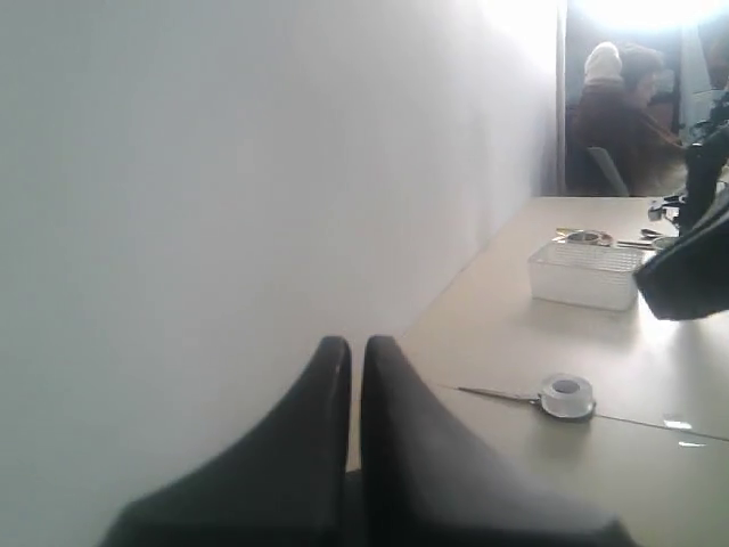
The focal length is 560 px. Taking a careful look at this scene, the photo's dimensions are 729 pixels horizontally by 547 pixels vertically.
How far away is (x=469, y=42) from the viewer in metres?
1.26

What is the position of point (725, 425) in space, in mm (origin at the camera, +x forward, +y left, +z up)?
(741, -475, -233)

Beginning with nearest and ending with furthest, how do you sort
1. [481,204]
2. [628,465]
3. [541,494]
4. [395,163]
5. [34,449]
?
[541,494]
[34,449]
[628,465]
[395,163]
[481,204]

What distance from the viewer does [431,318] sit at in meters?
1.14

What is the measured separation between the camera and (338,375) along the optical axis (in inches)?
3.78

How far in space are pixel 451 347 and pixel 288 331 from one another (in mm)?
398

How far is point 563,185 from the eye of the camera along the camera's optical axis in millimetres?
2207

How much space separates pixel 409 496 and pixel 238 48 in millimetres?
620

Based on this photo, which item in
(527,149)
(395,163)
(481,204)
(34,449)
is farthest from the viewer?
(527,149)

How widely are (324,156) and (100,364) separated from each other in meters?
0.40

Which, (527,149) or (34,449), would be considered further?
(527,149)

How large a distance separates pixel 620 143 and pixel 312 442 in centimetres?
221.4

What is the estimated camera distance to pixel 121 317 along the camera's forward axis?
0.51 metres

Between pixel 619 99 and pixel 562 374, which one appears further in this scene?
pixel 619 99

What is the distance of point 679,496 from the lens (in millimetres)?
638

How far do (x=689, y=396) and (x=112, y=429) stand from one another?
2.486ft

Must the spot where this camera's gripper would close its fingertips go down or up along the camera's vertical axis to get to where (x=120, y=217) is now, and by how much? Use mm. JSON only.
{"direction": "up", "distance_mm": 59}

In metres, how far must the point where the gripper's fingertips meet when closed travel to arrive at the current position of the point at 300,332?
0.64

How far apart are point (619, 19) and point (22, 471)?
245.2 cm

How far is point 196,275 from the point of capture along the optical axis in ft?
1.90

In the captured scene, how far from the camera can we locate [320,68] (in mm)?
752

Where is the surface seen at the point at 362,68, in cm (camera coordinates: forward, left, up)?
(85.4, 0.0, 27.2)

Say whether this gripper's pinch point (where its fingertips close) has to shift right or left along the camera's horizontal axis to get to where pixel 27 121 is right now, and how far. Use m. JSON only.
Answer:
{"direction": "left", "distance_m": 0.254}

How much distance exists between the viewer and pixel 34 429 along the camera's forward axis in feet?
1.47

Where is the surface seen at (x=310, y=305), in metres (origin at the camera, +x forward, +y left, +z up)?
(0.767, 0.071, -0.080)

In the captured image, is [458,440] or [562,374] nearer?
[458,440]

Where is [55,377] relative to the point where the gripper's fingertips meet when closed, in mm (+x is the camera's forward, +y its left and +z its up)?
(340, 251, -74)
